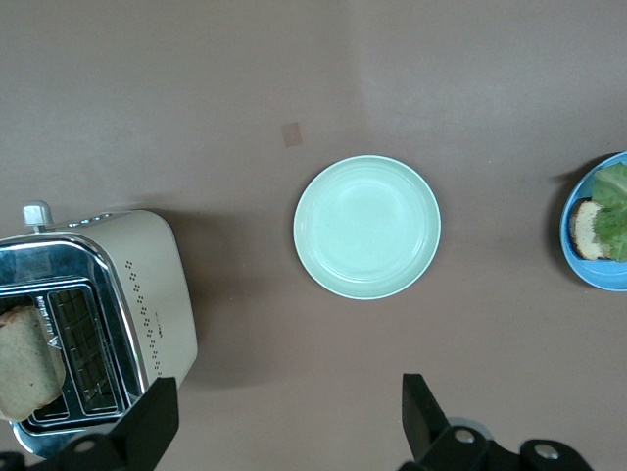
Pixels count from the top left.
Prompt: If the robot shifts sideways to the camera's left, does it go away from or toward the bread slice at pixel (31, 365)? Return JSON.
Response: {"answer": "toward"}

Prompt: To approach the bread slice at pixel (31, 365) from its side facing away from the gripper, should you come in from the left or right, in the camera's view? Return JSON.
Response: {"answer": "left"}

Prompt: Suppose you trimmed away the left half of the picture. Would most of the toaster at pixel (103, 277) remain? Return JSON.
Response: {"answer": "no"}

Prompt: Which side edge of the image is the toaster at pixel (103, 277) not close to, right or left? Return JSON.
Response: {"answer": "right"}

